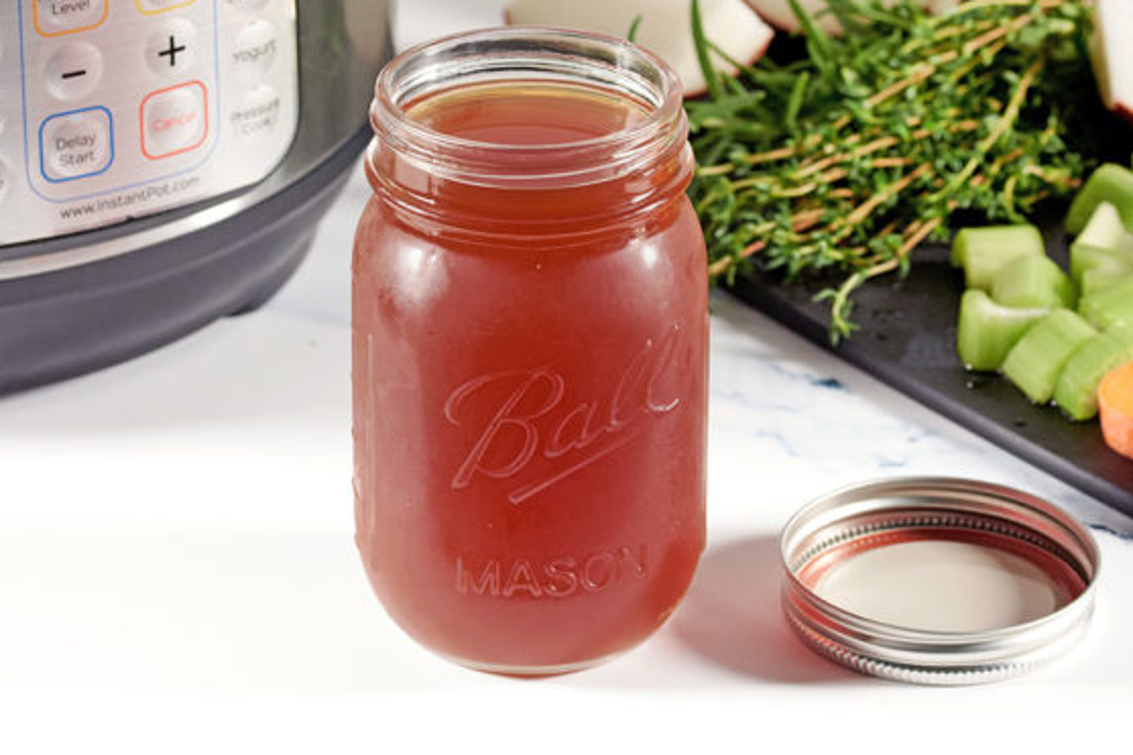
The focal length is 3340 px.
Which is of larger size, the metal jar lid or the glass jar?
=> the glass jar
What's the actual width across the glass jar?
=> about 7.6 cm
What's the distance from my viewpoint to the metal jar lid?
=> about 76.3 cm
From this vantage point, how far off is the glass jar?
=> about 69.8 cm
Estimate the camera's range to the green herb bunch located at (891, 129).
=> about 91.4 cm
